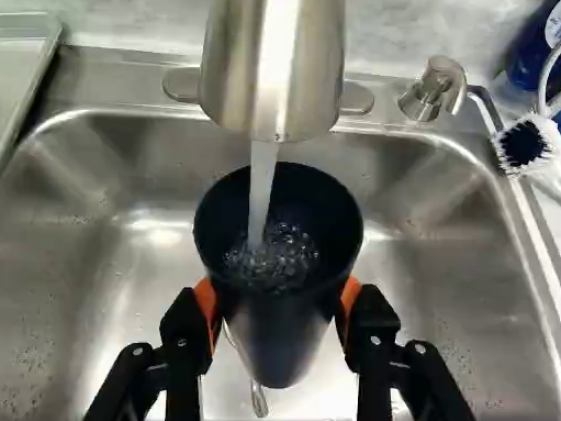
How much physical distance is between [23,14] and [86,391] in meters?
0.49

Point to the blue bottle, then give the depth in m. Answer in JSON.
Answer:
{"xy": [533, 52], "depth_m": 0.331}

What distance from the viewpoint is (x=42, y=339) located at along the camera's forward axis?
10.93 inches

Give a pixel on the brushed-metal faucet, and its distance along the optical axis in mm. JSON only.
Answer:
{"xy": [294, 45], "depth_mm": 82}

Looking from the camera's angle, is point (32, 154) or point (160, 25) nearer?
point (32, 154)

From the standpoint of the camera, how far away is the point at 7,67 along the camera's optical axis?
29.9 cm

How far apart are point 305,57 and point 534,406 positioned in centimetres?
37.2

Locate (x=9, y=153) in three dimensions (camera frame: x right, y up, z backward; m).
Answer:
(-0.265, 0.056, -0.249)

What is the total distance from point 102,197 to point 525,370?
0.56 m

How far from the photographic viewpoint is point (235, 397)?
0.36 meters

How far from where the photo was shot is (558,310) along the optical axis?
0.828 ft

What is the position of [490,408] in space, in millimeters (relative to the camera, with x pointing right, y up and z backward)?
(237, -223, -279)

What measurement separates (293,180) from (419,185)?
29.9cm

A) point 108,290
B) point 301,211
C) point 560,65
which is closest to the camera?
point 301,211

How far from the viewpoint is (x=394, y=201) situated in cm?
42.5

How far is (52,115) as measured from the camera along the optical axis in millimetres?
288

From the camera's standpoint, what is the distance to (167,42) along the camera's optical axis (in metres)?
0.35

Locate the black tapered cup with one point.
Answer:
[282, 332]

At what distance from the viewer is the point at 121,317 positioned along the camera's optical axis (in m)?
0.38

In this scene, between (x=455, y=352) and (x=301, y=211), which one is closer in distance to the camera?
(x=301, y=211)

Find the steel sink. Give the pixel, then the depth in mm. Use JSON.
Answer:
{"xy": [463, 305], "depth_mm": 334}
